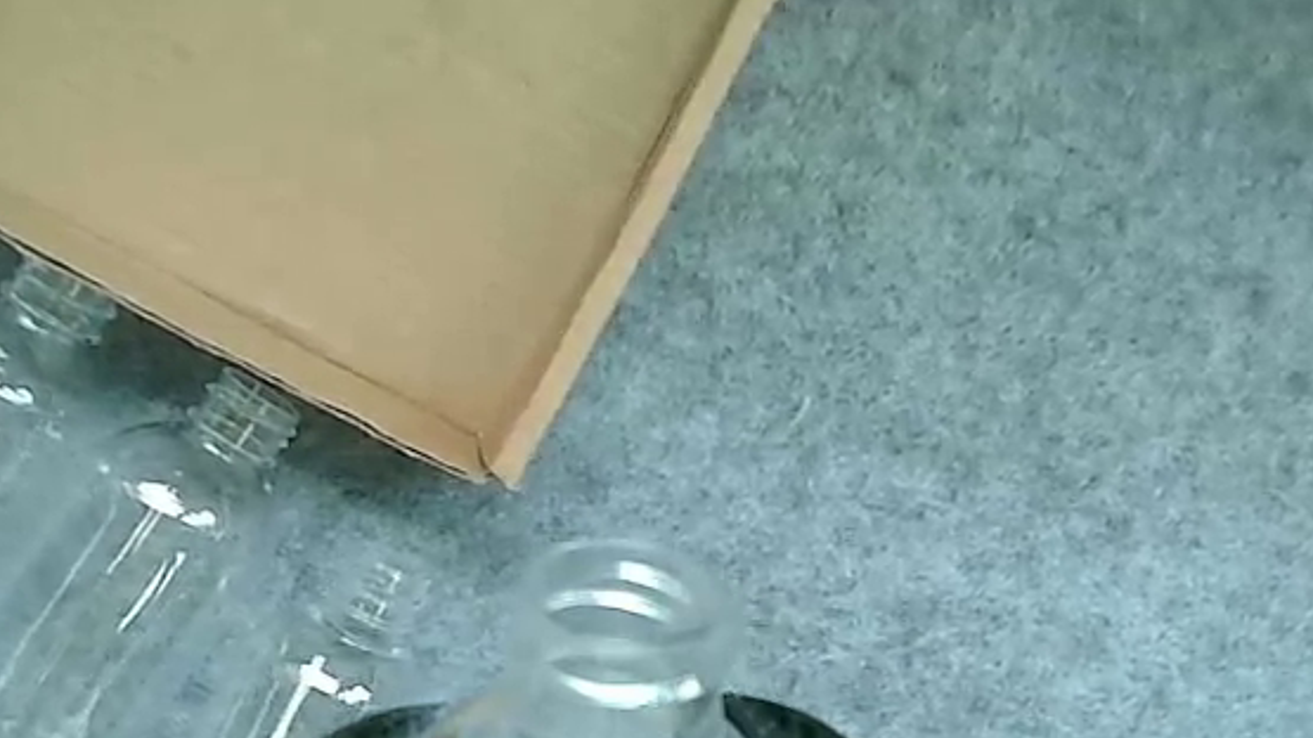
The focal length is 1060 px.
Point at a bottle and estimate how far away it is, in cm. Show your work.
Position in the image: (46, 706)
Endpoints: (19, 574), (184, 681)
Span in the image = √((184 − 19)² + (681 − 574)²) = 197 px
Actual span ≈ 4.3 cm
Distance from the camera = focal length × actual span / span in the image = 1060 × 4.3 / 197 = 23.1 cm
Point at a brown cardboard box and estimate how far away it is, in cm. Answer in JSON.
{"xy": [382, 178], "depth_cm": 22.9}
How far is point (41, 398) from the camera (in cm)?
23.4
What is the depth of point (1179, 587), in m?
0.251
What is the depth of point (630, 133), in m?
0.230
